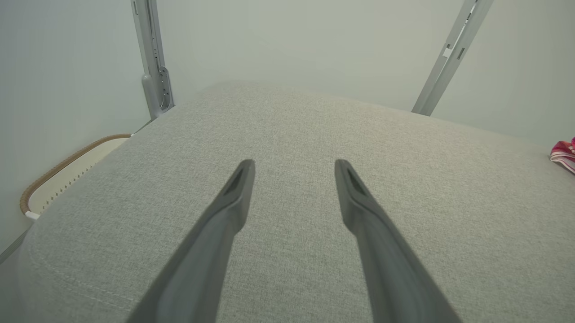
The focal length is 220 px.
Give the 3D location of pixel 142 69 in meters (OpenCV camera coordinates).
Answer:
(-0.480, -0.281, 0.713)

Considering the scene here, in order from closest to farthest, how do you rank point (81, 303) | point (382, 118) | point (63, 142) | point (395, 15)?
point (81, 303)
point (382, 118)
point (63, 142)
point (395, 15)

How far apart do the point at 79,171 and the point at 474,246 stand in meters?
0.762

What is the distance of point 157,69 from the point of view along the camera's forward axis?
81.5 cm

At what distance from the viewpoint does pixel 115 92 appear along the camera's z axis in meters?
0.614

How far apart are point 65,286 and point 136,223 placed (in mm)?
67

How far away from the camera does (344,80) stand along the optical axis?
0.769 metres

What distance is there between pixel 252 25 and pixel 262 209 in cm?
70.0

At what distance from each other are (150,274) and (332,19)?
2.508ft

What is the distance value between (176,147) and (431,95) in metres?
0.826

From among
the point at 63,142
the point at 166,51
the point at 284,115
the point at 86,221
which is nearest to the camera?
the point at 86,221

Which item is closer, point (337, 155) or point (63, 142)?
point (337, 155)

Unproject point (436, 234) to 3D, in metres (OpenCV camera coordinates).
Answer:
(0.158, 0.085, 0.225)

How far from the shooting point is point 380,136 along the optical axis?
36.0 cm

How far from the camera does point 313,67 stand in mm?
763

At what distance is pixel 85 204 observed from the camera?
208mm

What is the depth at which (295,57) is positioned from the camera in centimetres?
75.4

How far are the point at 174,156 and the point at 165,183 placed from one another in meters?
0.046

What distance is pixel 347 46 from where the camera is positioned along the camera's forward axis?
70.9 centimetres

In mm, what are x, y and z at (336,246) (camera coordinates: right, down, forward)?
(47, 88, 205)

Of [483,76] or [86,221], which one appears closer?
[86,221]

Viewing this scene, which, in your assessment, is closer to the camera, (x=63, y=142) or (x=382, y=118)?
(x=382, y=118)

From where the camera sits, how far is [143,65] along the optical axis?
0.718m
